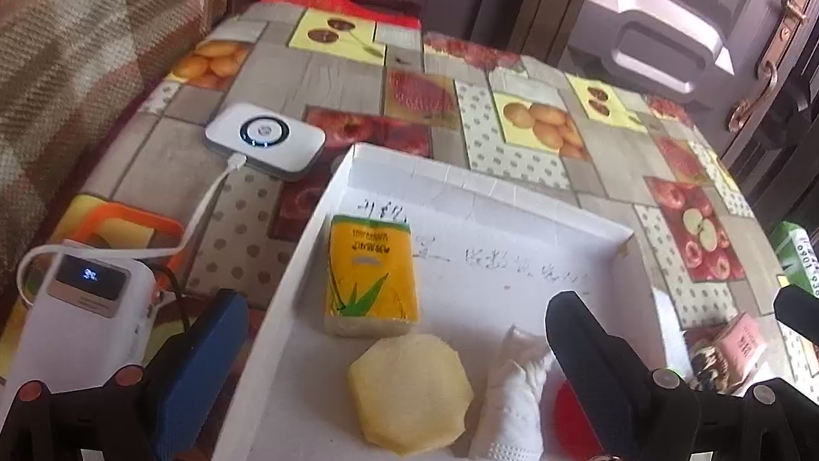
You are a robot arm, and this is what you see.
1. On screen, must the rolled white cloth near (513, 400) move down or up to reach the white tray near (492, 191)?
up
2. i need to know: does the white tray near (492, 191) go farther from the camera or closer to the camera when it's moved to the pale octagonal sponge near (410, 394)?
closer
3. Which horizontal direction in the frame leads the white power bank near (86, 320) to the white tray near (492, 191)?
right
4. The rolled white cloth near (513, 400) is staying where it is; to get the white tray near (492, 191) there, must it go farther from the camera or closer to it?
closer
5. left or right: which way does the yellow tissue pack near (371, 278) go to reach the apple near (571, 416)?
right
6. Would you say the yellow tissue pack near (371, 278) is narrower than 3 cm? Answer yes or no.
no
